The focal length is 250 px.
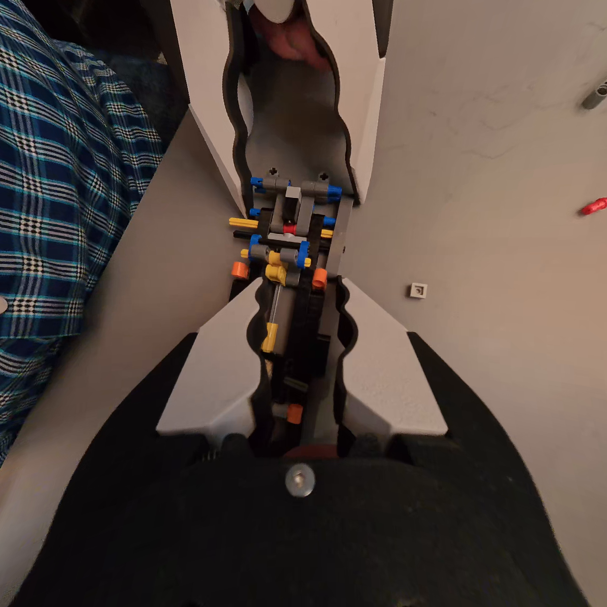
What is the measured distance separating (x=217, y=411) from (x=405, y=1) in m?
0.277

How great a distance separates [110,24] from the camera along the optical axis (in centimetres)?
120.6

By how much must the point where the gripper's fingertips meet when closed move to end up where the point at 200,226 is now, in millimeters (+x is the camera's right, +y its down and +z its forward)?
(-73, -39, 26)

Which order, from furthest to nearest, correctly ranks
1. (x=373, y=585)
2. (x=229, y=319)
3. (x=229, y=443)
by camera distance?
(x=229, y=319)
(x=229, y=443)
(x=373, y=585)

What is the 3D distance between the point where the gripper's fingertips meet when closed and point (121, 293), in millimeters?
134

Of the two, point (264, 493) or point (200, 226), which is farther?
point (200, 226)

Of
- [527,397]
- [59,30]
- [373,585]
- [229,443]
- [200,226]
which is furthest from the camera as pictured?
[59,30]

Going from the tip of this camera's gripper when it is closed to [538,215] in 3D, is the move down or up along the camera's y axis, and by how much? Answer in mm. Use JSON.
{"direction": "up", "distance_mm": 34}

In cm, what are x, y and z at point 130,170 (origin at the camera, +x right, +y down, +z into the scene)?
(-13.9, -10.7, 20.4)

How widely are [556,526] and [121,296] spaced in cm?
27.9

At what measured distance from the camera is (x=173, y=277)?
17.6 centimetres

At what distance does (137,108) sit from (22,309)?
186mm

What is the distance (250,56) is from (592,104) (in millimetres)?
193

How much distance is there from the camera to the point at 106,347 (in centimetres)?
17.7

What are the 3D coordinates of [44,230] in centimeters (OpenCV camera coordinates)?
(-12.9, -3.6, 12.7)

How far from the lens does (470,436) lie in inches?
2.40

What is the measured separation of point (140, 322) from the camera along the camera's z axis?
17.6cm

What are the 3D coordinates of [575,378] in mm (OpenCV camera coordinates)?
(136, 38, 127)

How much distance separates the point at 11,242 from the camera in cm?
11.7

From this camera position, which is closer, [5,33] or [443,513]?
[443,513]

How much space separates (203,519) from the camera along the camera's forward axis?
0.145ft

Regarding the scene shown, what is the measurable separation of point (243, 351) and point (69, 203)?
0.134 meters

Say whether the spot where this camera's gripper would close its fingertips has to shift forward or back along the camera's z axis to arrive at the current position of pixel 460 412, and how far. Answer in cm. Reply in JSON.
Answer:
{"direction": "back", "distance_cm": 8.6}

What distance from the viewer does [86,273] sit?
147 millimetres

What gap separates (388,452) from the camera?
66mm

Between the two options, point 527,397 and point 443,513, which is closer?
point 443,513

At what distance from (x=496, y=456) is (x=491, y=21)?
251 mm
